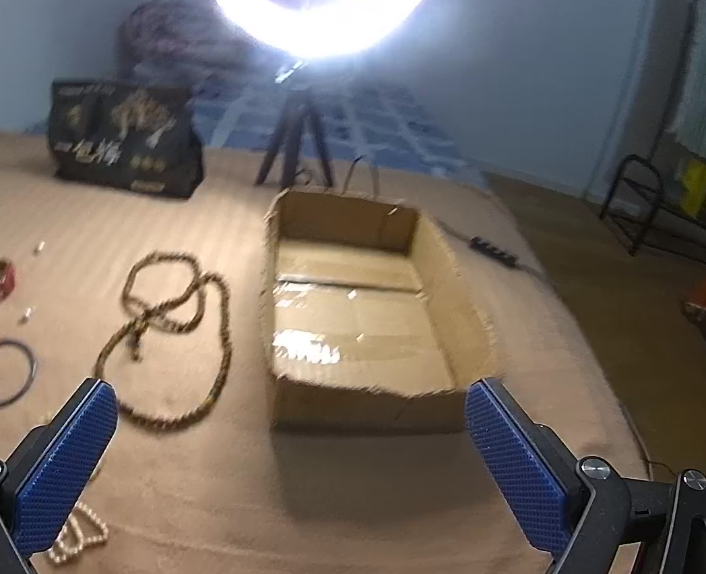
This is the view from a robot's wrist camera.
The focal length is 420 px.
Is the surface at x=47, y=427 more remote from the camera than the surface at x=527, y=104? Return a boolean.
False
Is the surface at x=525, y=183 more remote from the camera than the surface at x=630, y=346? Return a boolean.
True
Is the surface at x=254, y=309 more remote from the camera than the surface at x=586, y=214? Return a boolean.
False
How far from the camera would you say the surface at x=61, y=254 is? (in centimeters) Tell me briefly.
About 36 centimeters.
Distance from the surface at x=254, y=309 to the surface at x=47, y=427? (in centimeters) Tell me briefly.
Approximately 30 centimeters.
